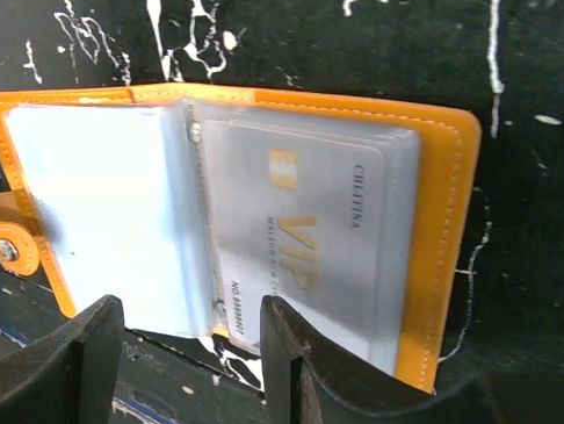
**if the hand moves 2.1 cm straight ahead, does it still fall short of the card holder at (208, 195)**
yes

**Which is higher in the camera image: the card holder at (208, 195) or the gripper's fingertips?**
the card holder at (208, 195)

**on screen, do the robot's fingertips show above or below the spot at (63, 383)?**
above

